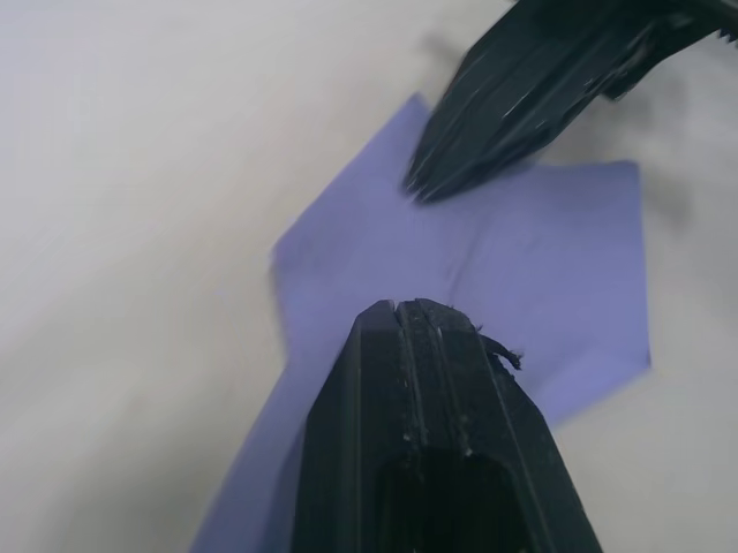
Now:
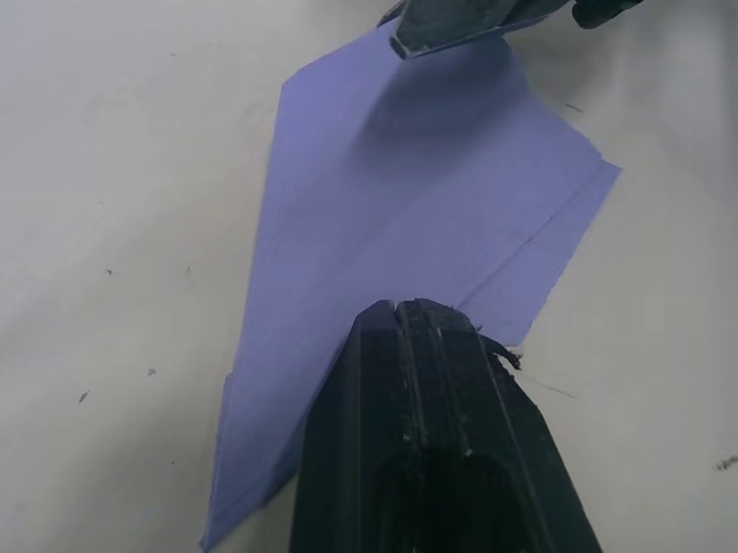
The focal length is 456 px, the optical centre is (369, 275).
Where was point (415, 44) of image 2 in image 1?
moved
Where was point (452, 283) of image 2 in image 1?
hidden
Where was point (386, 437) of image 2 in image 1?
on the gripper
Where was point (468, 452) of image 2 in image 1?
on the gripper
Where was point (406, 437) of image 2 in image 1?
on the gripper
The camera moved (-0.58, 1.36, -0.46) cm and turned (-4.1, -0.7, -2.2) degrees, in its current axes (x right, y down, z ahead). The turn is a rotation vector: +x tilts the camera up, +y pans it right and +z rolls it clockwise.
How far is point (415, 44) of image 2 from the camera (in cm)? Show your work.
Same point in image 1: it moved, so can't triangulate
Estimated depth ≈ 9.7 cm
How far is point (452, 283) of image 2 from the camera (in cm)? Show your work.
Same point in image 1: hidden, so can't triangulate
Estimated depth ≈ 10.1 cm
